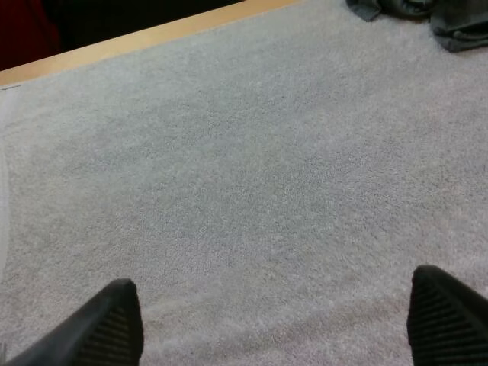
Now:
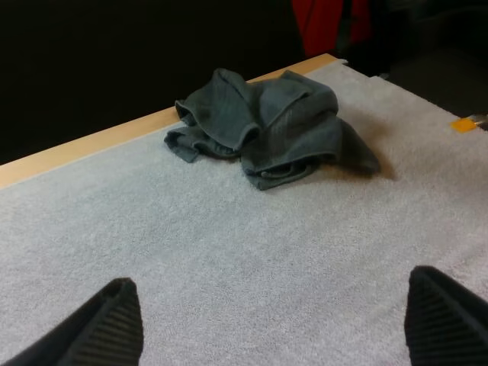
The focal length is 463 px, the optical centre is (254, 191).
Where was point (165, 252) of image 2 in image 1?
[330, 103]
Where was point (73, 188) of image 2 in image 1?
[245, 41]
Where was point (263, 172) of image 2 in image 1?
[456, 32]
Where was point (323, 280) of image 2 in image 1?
out of view
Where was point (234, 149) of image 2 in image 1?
[424, 3]
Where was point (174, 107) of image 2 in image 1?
out of view
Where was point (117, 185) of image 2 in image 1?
[288, 40]
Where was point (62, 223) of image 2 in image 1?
[232, 70]
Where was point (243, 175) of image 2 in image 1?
[431, 36]
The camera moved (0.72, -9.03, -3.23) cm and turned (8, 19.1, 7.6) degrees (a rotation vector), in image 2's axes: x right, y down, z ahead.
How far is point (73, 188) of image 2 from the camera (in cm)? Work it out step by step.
Match in image 1: (245, 41)
Lens distortion: small
Corrected for the turn = (245, 41) rotated by (-8, -19.1, -7.6) degrees = (70, 115)
Disparity in y = 115 − 188 = -73 px
Pixels from centre = 115 − 191 = -76 px
Depth = (focal length × move down − pixels from centre × move ahead) / disparity = (463 × (-9.03) − (-76) × (-3.23)) / (-73) = (-4180.89 − 245.48) / (-73) = -4426.37 / (-73) = 60.6 cm
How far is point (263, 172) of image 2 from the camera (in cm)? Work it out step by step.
Match in image 1: (456, 32)
Lens distortion: small
Corrected for the turn = (456, 32) rotated by (-8, -19.1, -7.6) degrees = (271, 98)
Disparity in y = 98 − 172 = -74 px
Pixels from centre = 98 − 191 = -93 px
Depth = (focal length × move down − pixels from centre × move ahead) / disparity = (463 × (-9.03) − (-93) × (-3.23)) / (-74) = (-4180.89 − 300.39) / (-74) = -4481.28 / (-74) = 60.6 cm
